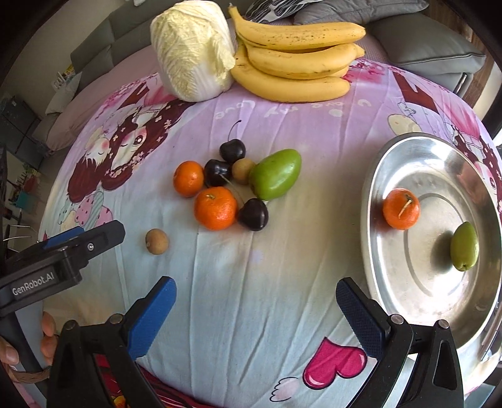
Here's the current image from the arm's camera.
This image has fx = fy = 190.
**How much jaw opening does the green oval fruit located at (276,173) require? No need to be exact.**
4 centimeters.

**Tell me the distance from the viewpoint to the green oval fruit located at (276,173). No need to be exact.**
16 centimeters.

